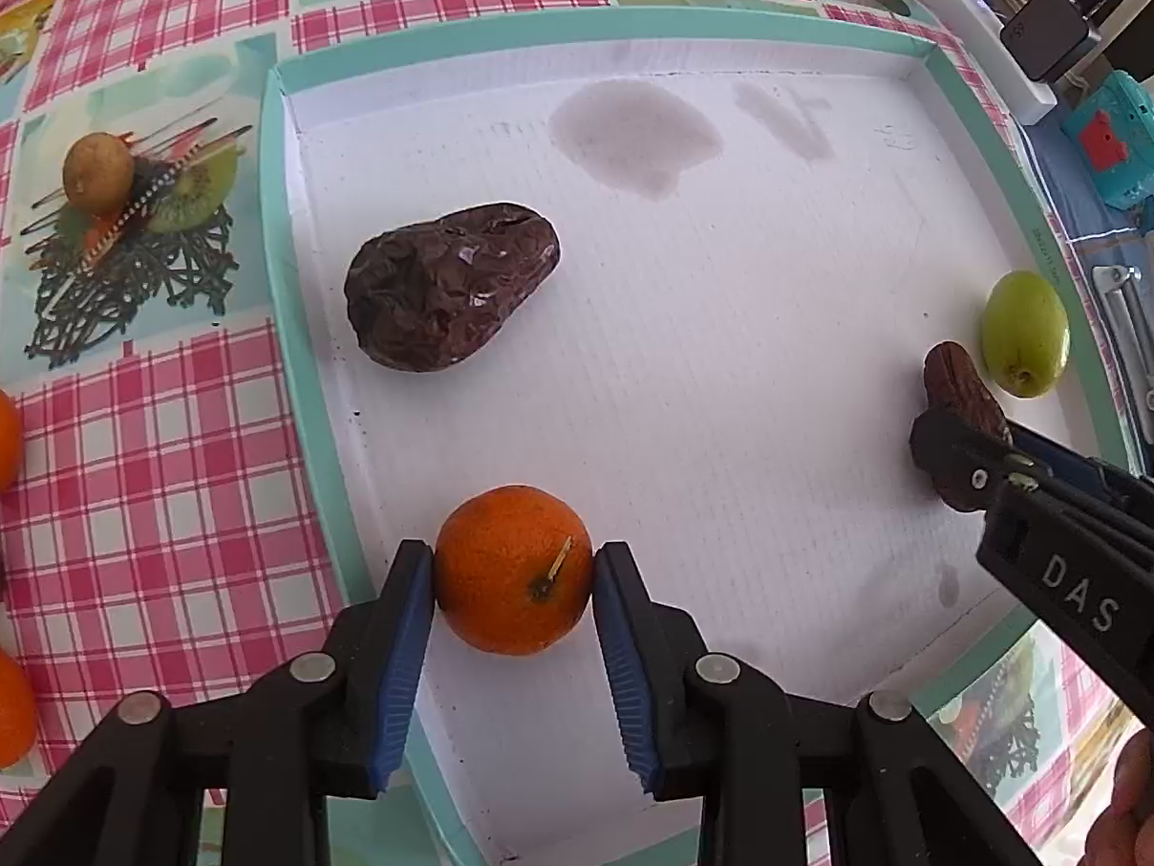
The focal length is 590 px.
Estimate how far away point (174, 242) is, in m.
0.153
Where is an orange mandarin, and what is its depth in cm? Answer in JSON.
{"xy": [513, 569], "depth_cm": 10.9}
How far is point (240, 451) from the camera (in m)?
0.140
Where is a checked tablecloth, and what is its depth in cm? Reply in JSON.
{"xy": [161, 455], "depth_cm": 13.7}
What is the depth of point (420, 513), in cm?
13.8
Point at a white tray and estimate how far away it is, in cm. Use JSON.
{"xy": [687, 46], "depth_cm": 17.3}
